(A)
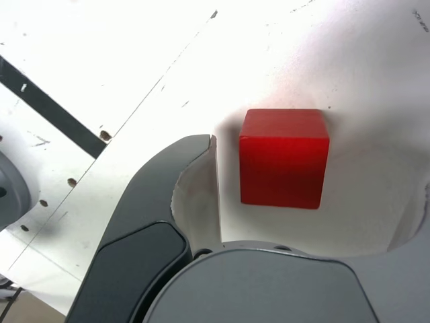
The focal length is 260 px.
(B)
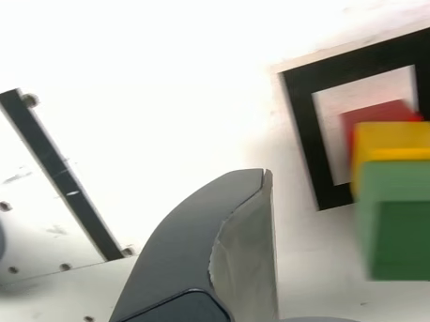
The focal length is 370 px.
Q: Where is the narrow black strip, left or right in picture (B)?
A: left
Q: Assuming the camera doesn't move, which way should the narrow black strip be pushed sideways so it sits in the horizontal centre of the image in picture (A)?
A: right
